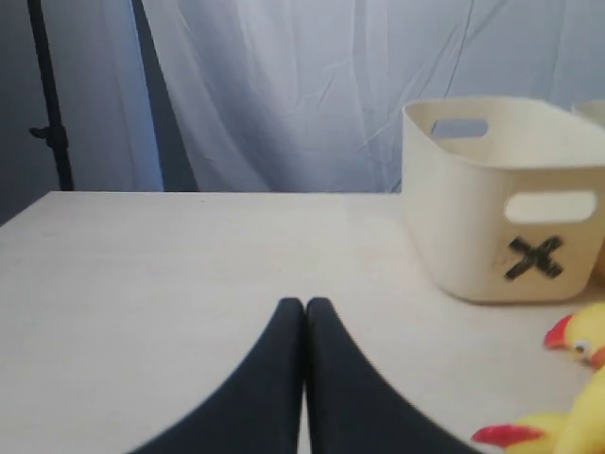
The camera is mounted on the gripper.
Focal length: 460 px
- Point (438, 407) is how far from the dark stand seen at (47, 95)? Tell me briefly.
- That's roughly 72.6 cm.
- quick q: point (168, 357) farther from cam than point (284, 85)? Write 1 for yes and 0 for no.
- 0
- Determine whether the dark stand seen at (47, 95) is positioned at a distance of less than 100 cm from the camera. Write 1 for yes and 0 for no.
- 1
- Point (284, 85) from point (193, 349), distance? Tell me briefly.
- That's roughly 52.9 cm.
- Compute the depth of point (209, 36) in camera coordinates. Tell me briefly.
- It's roughly 81.7 cm from the lens.
- I want the one farther from the camera, point (409, 411) or point (52, 221). Tell me briefly.
- Point (52, 221) lies farther out.
- I'm trying to figure out if point (438, 407) or point (193, 349) is closer to the camera. Which? Tell me briefly.
- Point (438, 407) is closest.
- Estimate the real-world distance between point (168, 357) and point (52, 221). Tell me briefly.
- Around 33.9 cm.
